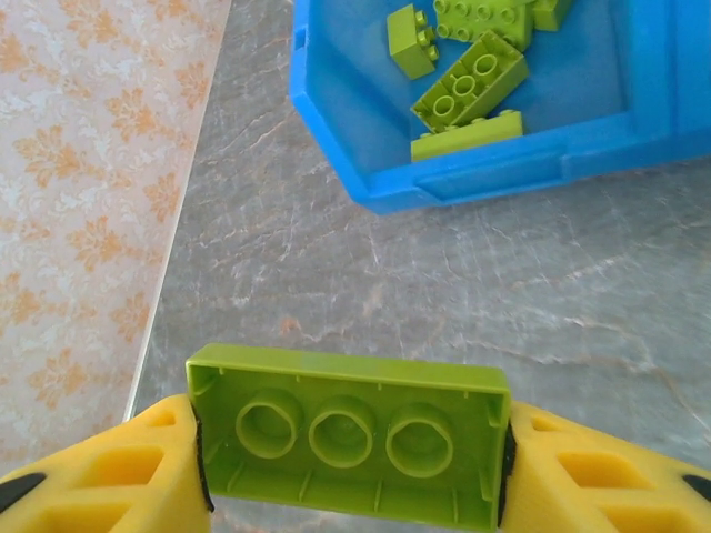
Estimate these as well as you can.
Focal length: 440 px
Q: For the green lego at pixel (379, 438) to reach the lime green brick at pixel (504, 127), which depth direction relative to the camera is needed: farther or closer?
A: Farther.
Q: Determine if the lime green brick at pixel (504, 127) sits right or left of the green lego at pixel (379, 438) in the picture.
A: Right.
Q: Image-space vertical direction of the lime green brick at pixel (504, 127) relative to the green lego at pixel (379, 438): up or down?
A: Up.
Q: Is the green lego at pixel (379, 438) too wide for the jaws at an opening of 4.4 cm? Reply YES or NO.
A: NO.
